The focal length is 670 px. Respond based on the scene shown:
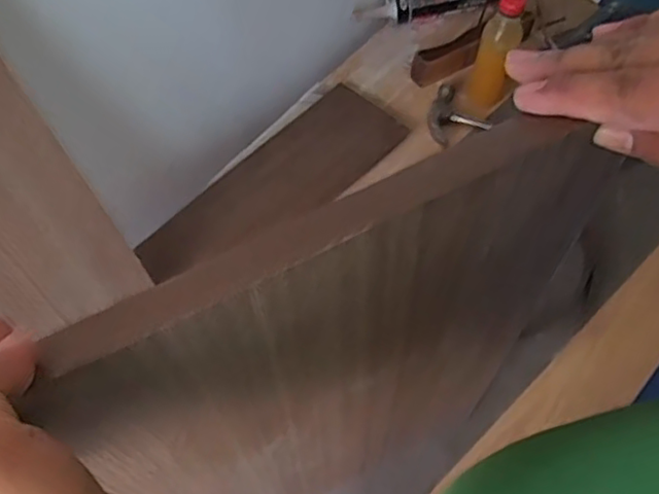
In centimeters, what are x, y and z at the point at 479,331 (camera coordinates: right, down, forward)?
(11.0, 6.4, 50.2)

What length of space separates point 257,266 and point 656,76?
0.562 feet

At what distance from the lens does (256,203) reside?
0.903 meters

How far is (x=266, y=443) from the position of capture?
44.6cm

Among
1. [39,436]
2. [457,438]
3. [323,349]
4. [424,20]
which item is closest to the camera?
[39,436]

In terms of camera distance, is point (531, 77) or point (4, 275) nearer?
point (531, 77)

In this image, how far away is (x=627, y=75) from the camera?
0.282 m

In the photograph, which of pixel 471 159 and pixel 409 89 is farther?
pixel 409 89

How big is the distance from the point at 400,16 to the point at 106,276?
62.6 cm

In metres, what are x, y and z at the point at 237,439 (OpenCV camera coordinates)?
(-0.059, 0.123, 0.412)

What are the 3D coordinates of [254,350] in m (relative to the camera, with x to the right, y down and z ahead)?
(-0.037, 0.051, 0.319)

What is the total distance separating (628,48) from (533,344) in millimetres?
613

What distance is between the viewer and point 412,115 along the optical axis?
99.7 centimetres

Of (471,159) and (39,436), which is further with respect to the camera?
(471,159)

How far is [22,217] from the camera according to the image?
26.28 inches

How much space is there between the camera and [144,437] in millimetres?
330

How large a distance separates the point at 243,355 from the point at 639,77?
20.6 cm

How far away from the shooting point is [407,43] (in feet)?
3.548

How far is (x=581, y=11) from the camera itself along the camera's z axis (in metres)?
1.122

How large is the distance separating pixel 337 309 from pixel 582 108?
0.139 metres

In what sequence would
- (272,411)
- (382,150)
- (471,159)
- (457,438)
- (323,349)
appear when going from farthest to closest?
1. (382,150)
2. (457,438)
3. (272,411)
4. (323,349)
5. (471,159)

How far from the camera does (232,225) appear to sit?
859 millimetres

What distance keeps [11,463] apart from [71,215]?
541mm
